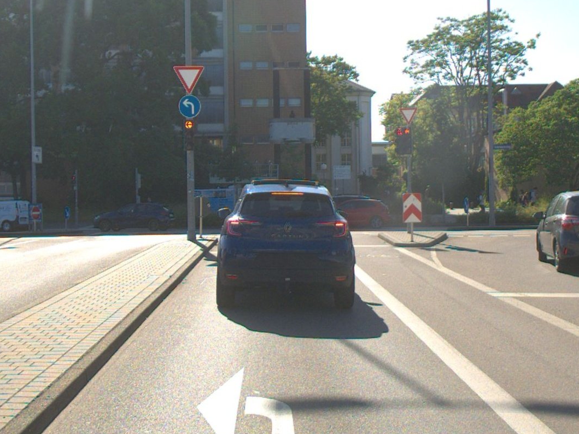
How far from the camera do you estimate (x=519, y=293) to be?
1331 centimetres

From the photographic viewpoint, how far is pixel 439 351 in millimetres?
8509

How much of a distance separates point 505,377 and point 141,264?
10.1 m

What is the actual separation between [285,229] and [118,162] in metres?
51.4

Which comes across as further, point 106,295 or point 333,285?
point 106,295

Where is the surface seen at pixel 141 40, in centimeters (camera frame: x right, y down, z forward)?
(-1034, -1174, 6151)

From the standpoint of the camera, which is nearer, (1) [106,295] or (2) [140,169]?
(1) [106,295]

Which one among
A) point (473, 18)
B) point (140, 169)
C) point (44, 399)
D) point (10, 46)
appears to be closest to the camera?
point (44, 399)

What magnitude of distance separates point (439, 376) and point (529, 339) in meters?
2.17

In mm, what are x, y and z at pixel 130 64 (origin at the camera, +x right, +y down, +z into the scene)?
(-12879, -11799, 71421)

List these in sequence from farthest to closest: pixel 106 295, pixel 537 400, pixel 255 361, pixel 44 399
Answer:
pixel 106 295, pixel 255 361, pixel 537 400, pixel 44 399

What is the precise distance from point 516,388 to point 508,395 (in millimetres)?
149

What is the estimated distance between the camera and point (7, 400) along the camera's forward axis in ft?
19.4

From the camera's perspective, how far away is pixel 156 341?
883 cm

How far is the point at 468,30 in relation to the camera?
7537 cm

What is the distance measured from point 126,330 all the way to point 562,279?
9307 millimetres

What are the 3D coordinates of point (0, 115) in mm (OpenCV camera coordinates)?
(-19429, -6560, 59367)

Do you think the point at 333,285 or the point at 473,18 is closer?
the point at 333,285

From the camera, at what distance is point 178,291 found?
43.2 feet

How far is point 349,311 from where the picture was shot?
1123 cm

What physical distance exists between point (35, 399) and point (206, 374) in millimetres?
1717

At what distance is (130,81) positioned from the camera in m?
62.2

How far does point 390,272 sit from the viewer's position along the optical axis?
54.3 ft
